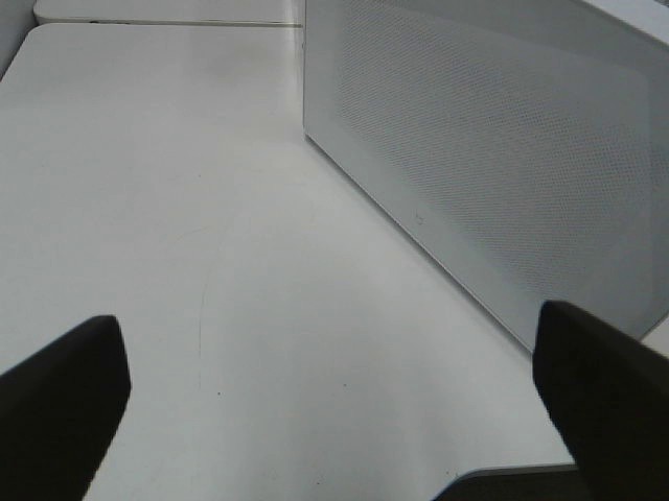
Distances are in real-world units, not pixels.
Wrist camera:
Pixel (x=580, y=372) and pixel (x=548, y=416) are 314mm apart.
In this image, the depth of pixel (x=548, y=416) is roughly 377mm.
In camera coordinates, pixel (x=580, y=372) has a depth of 103mm.
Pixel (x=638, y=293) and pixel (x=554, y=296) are 61mm apart.
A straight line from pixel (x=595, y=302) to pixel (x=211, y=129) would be 418mm long.
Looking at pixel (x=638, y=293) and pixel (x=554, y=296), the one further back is pixel (x=554, y=296).
